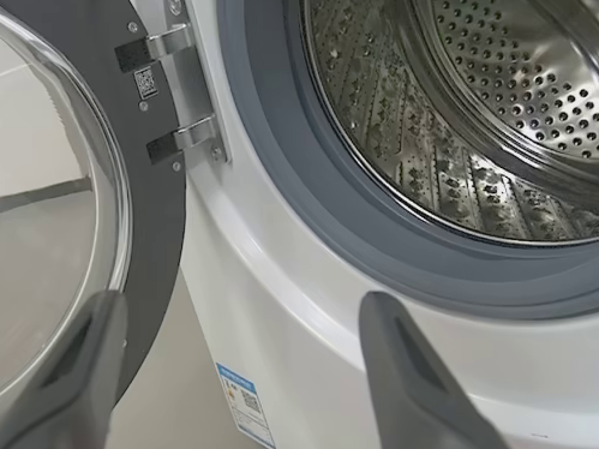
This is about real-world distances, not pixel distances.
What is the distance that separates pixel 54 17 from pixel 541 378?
1.206 ft

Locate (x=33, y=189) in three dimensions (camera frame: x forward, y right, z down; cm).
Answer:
(37.0, -17.6, -2.3)

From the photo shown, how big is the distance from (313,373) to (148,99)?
0.262m

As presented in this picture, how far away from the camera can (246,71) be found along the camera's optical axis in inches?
15.71

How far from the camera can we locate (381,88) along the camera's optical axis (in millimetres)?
562

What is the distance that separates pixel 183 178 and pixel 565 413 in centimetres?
29.4

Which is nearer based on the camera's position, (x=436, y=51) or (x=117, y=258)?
(x=117, y=258)

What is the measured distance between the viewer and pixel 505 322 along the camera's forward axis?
1.213 feet

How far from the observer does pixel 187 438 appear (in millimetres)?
704

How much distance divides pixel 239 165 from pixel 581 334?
250 mm

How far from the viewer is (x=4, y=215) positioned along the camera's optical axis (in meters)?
0.360

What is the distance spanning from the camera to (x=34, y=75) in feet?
1.158

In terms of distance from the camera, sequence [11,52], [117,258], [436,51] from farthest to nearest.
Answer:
[436,51]
[117,258]
[11,52]

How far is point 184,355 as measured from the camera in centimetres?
84.2

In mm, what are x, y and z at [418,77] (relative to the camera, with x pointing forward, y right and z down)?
(601, 117, -147)

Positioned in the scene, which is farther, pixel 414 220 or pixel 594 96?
pixel 594 96

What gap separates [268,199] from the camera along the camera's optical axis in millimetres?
449
